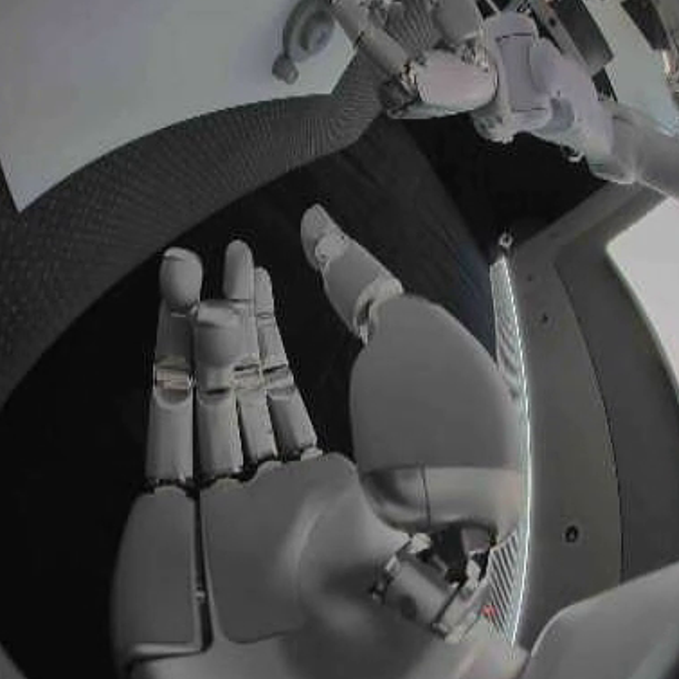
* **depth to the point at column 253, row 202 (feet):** 2.0
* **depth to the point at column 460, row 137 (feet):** 4.4
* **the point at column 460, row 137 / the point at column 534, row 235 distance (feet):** 3.6
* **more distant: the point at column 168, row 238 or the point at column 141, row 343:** point at column 141, row 343
